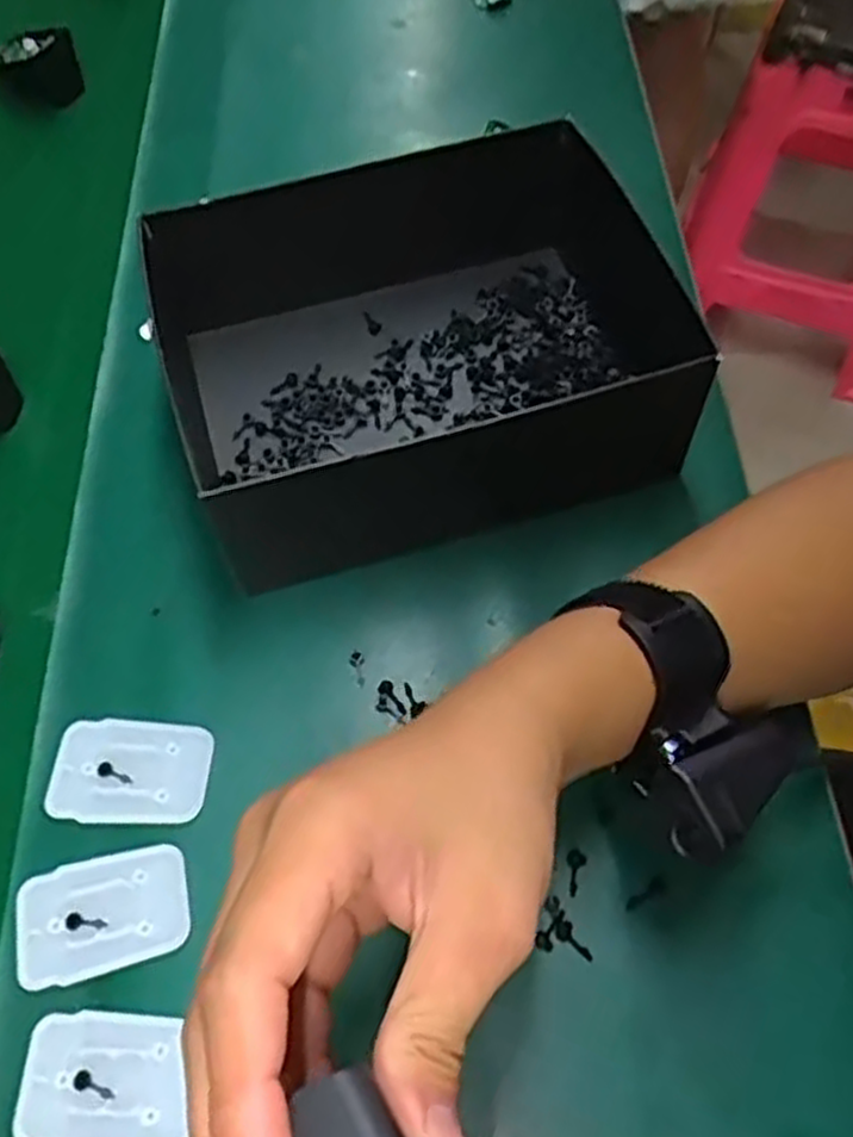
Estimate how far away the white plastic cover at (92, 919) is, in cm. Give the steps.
Opposite edges: (14, 938), (188, 897)
Real span ≈ 7.2 cm
Span in the image = √((188 - 14)² + (938 - 897)²) = 179 px
Focal length ≈ 890 px
Distance = focal length × real span / span in the image = 890 × 7.2 / 179 = 35.8 cm
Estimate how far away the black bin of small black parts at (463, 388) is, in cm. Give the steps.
Opposite edges: (173, 416), (677, 276)
Real span ≈ 26.9 cm
Span in the image = √((677 - 173)² + (416 - 276)²) = 523 px
Distance = focal length × real span / span in the image = 890 × 26.9 / 523 = 45.8 cm
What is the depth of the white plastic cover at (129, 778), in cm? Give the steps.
Opposite edges: (52, 768), (208, 780)
Real span ≈ 6.8 cm
Span in the image = √((208 - 52)² + (780 - 768)²) = 156 px
Distance = focal length × real span / span in the image = 890 × 6.8 / 156 = 38.8 cm
